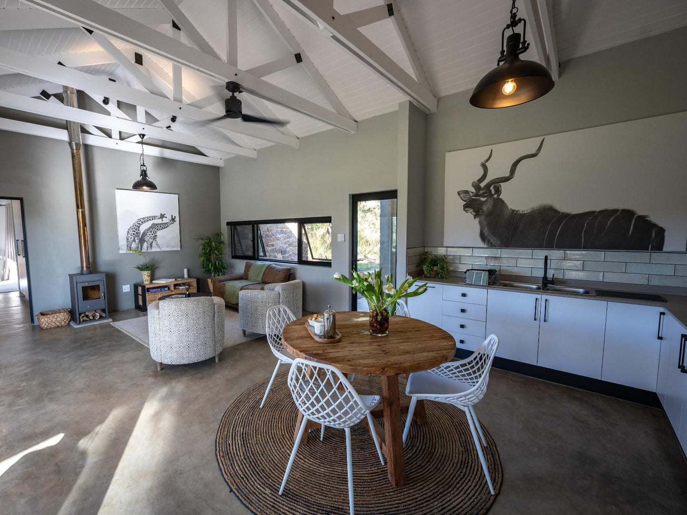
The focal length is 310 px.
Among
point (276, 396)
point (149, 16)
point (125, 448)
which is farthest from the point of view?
point (149, 16)

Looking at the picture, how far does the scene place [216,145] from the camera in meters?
5.95

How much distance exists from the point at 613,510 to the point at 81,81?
5.97m

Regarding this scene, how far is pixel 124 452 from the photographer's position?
2133 mm

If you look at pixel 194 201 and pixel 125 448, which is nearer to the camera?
pixel 125 448

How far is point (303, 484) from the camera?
1862 millimetres

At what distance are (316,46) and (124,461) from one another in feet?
15.0

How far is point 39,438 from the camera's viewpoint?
89.0 inches

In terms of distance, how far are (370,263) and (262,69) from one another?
297 centimetres

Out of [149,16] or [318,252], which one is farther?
[318,252]

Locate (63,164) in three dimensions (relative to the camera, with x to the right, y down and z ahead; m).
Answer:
(-4.80, -1.60, 5.24)

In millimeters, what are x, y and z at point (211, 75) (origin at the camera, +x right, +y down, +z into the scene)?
(-1346, -1857, 3109)

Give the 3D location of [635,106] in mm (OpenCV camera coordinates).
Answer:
(2825, -1465, 2955)

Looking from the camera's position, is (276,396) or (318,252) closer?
(276,396)

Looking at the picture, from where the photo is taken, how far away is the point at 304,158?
222 inches

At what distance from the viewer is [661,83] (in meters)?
2.84

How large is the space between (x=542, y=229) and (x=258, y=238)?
522cm

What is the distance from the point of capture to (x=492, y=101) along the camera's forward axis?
201cm

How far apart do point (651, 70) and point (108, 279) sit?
8.24m

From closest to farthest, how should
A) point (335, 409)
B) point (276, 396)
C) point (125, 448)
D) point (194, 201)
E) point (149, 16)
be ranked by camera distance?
point (335, 409) < point (125, 448) < point (276, 396) < point (149, 16) < point (194, 201)

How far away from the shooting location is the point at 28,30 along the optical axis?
139 inches

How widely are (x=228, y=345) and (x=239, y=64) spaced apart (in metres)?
3.99

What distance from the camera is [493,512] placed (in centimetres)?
169
